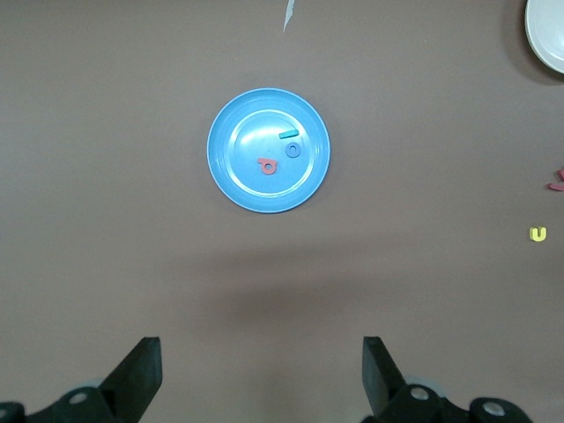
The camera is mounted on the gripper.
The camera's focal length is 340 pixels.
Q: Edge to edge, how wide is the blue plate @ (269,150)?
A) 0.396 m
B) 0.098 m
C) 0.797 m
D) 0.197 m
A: D
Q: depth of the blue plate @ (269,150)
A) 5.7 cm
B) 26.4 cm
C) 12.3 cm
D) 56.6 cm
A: D
